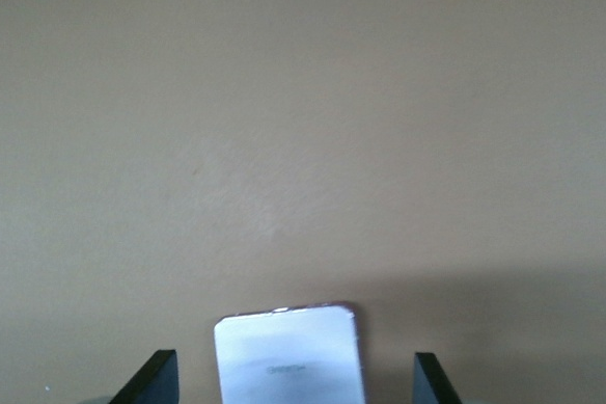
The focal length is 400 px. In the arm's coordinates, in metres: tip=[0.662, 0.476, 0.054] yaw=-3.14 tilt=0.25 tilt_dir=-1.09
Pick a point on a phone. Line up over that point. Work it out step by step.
Phone: at (293, 391)
Spot straight below the gripper: (315, 340)
Error right in the picture ≈ -0.012 m
Error up in the picture ≈ -0.025 m
Picture right, in the arm's axes = (cos(yaw), sin(yaw)) = (cos(-3.14), sin(-3.14)) = (-1.000, -0.002)
Picture up, in the arm's axes = (-sin(yaw), cos(yaw)) = (0.002, -1.000)
Move = error right × picture right + error up × picture up = -0.012 × (-1.000, -0.002) + (-0.025) × (0.002, -1.000) = (0.012, 0.025) m
Goal = tip + move = (0.662, 0.476) + (0.012, 0.025) = (0.674, 0.501) m
Length of the move = √(0.012² + 0.025²) = 0.028 m
Already lined up (within 0.02 m)? 0.028 ≥ 0.02, so no
